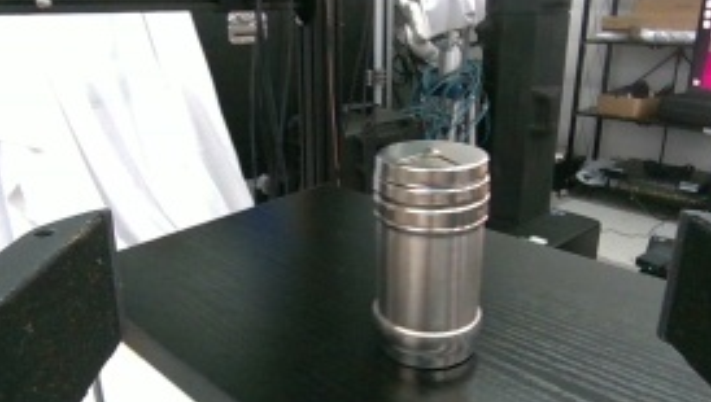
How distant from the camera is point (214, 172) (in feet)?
6.457

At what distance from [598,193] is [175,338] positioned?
3173mm

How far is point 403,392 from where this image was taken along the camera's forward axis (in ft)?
0.657

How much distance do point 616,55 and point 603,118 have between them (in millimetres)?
376

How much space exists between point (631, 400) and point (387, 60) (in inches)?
97.87

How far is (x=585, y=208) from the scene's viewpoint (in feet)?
9.521

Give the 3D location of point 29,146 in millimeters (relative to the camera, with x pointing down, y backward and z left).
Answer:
(-154, -1547, 916)

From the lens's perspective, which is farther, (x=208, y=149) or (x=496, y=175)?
(x=496, y=175)

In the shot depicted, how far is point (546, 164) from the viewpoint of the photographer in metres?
2.509

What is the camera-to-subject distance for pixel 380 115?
86.07 inches

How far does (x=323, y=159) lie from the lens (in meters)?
1.429

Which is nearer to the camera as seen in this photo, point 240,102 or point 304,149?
point 304,149

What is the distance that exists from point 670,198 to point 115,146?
7.984 ft

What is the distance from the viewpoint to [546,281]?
0.924 ft

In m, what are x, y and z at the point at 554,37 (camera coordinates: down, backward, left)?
(-0.664, -2.299, -0.802)

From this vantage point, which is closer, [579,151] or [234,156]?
[234,156]

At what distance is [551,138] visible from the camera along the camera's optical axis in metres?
2.474

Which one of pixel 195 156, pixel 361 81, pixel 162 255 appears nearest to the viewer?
pixel 162 255

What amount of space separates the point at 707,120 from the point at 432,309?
2.886m

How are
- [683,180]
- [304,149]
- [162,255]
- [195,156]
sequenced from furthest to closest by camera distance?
[683,180] > [195,156] > [304,149] > [162,255]

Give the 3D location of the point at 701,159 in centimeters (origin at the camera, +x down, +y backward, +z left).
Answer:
(-20.8, -284.6, -172.2)

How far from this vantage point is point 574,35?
3006mm

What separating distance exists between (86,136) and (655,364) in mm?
1739
